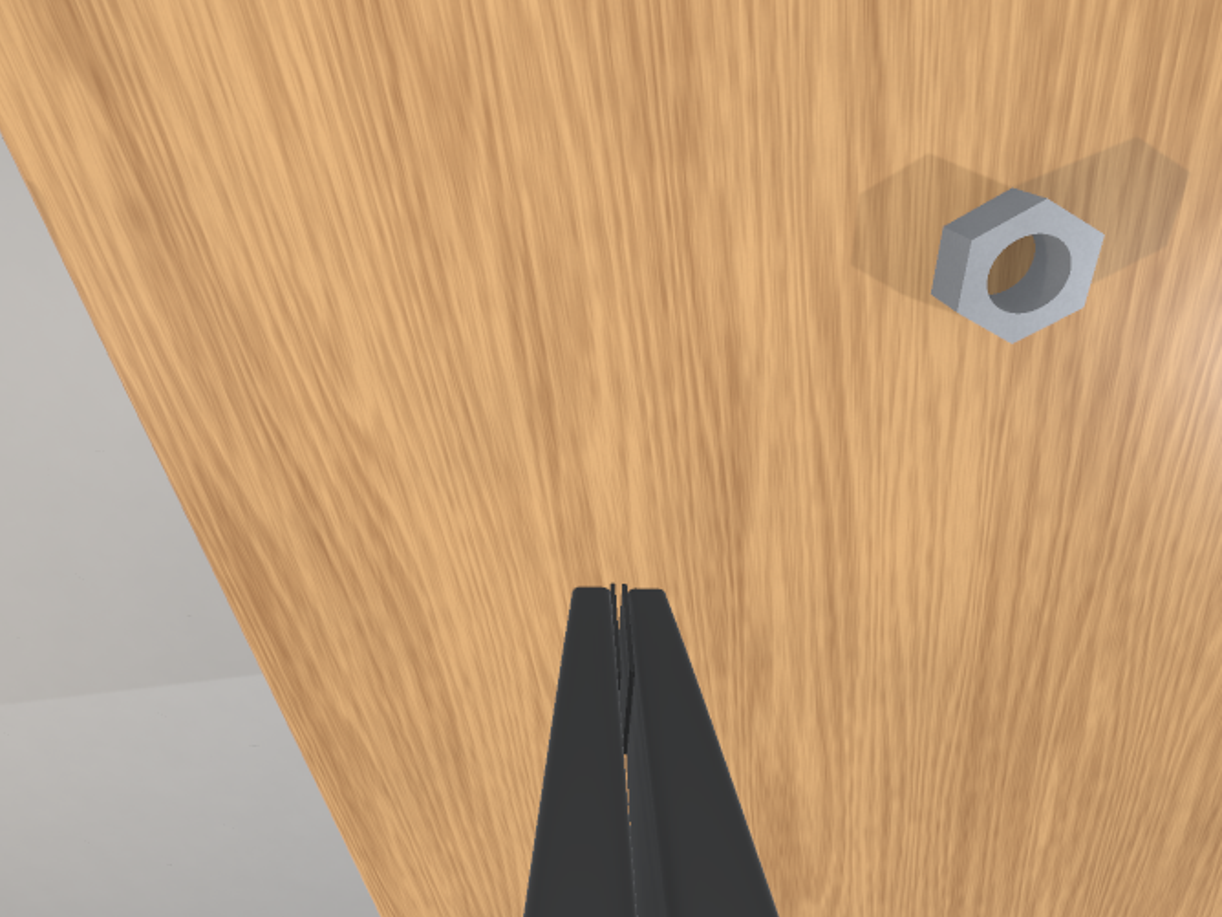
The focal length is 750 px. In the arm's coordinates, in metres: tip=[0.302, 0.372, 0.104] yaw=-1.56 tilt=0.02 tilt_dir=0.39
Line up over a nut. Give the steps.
Nut: at (1045, 277)
Where the gripper would land: (602, 393)
Error right in the picture ~ 0.092 m
Error up in the picture ~ 0.033 m
Picture right, in the arm's axes = (cos(yaw), sin(yaw)) = (cos(-1.56), sin(-1.56)) = (0.011, -1.000)
Picture up, in the arm's axes = (-sin(yaw), cos(yaw)) = (1.000, 0.011)
Move = error right * picture right + error up * picture up = 0.092 * (0.011, -1.000) + 0.033 * (1.000, 0.011) = (0.034, -0.092) m
Goal = tip + move = (0.302, 0.372) + (0.034, -0.092) = (0.336, 0.280) m
Distance to move = sqrt(0.034**2 + (-0.092)**2) = 0.098 m
Already lined up (within 0.02 m)? 0.098 >= 0.02, so no
